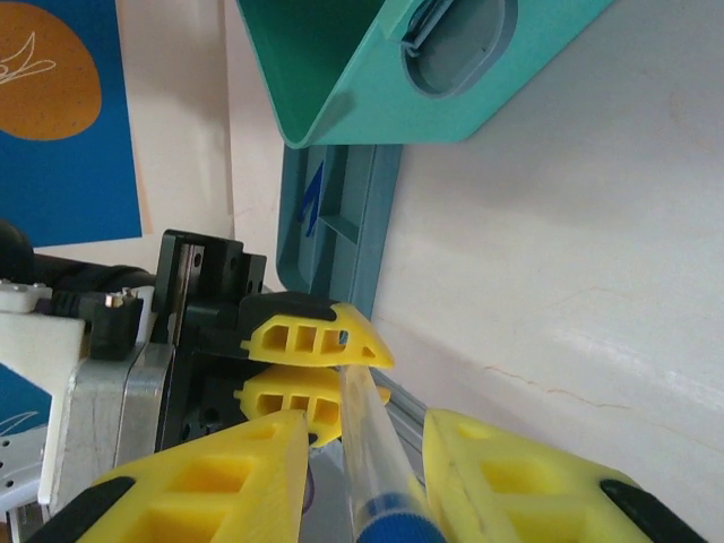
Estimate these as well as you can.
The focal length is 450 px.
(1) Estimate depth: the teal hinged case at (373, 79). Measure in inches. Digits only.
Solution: 7.7
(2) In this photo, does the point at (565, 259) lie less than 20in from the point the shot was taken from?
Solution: yes
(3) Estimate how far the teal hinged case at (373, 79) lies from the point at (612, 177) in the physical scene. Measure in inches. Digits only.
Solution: 5.1
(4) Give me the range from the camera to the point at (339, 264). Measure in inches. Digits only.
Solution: 17.6
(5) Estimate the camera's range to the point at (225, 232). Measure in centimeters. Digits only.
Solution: 76.1
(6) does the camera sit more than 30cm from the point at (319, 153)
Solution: yes
